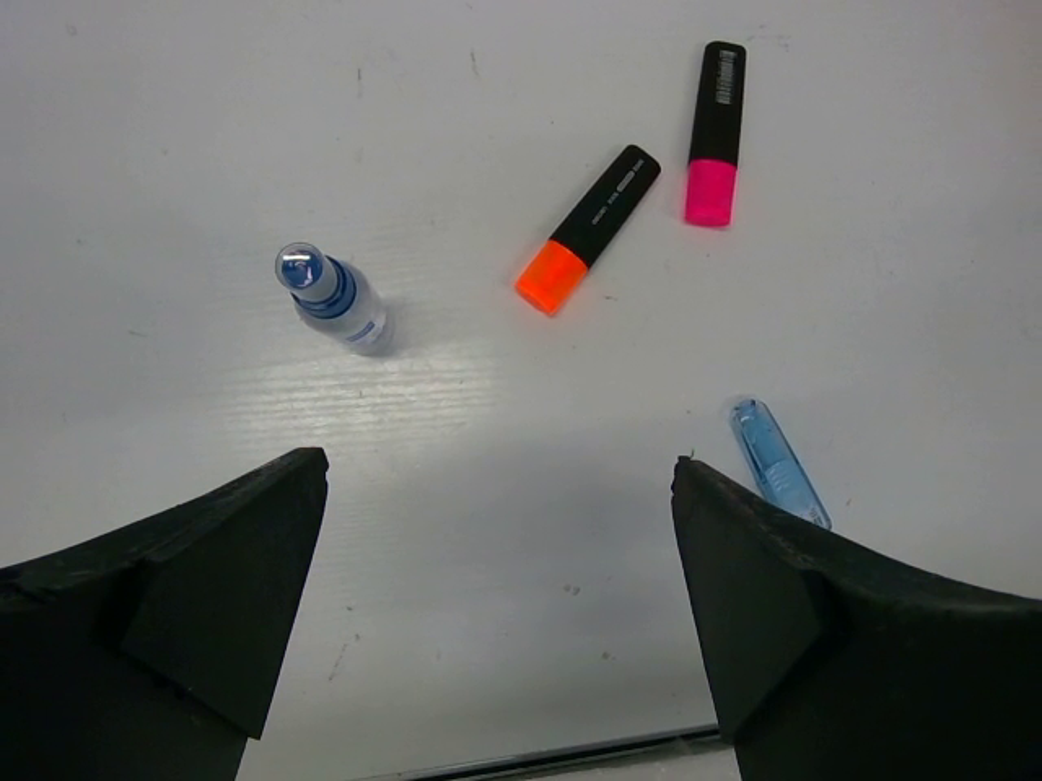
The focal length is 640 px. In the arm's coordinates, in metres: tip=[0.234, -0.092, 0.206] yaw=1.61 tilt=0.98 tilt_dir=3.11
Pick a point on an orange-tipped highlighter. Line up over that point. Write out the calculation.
Orange-tipped highlighter: pixel (595, 220)
Where the gripper would land: (473, 462)
Error right in the picture ≈ 0.063 m
Error up in the picture ≈ 0.129 m
Picture right, in the arm's axes = (cos(yaw), sin(yaw)) = (cos(1.61), sin(1.61)) = (-0.039, 0.999)
Picture up, in the arm's axes = (-sin(yaw), cos(yaw)) = (-0.999, -0.039)
Move = error right × picture right + error up × picture up = 0.063 × (-0.039, 0.999) + 0.129 × (-0.999, -0.039) = (-0.131, 0.058) m
Goal = tip + move = (0.234, -0.092) + (-0.131, 0.058) = (0.103, -0.034) m
Distance to move = √((-0.131)² + 0.058²) = 0.143 m
Already lined up (within 0.02 m)? 0.143 ≥ 0.02, so no
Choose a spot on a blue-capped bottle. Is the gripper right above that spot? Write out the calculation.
Blue-capped bottle: pixel (337, 301)
Where the gripper would land: (473, 462)
Error right in the picture ≈ -0.054 m
Error up in the picture ≈ 0.060 m
Picture right, in the arm's axes = (cos(yaw), sin(yaw)) = (cos(1.61), sin(1.61)) = (-0.039, 0.999)
Picture up, in the arm's axes = (-sin(yaw), cos(yaw)) = (-0.999, -0.039)
Move = error right × picture right + error up × picture up = -0.054 × (-0.039, 0.999) + 0.060 × (-0.999, -0.039) = (-0.058, -0.056) m
Goal = tip + move = (0.234, -0.092) + (-0.058, -0.056) = (0.176, -0.148) m
Distance to move = √((-0.058)² + (-0.056)²) = 0.081 m
Lined up (within 0.02 m)? 0.081 ≥ 0.02, so no
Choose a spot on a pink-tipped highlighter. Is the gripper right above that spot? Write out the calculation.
Pink-tipped highlighter: pixel (722, 85)
Where the gripper would land: (473, 462)
Error right in the picture ≈ 0.134 m
Error up in the picture ≈ 0.208 m
Picture right, in the arm's axes = (cos(yaw), sin(yaw)) = (cos(1.61), sin(1.61)) = (-0.039, 0.999)
Picture up, in the arm's axes = (-sin(yaw), cos(yaw)) = (-0.999, -0.039)
Move = error right × picture right + error up × picture up = 0.134 × (-0.039, 0.999) + 0.208 × (-0.999, -0.039) = (-0.213, 0.126) m
Goal = tip + move = (0.234, -0.092) + (-0.213, 0.126) = (0.021, 0.034) m
Distance to move = √((-0.213)² + 0.126²) = 0.247 m
Lined up (within 0.02 m)? 0.247 ≥ 0.02, so no
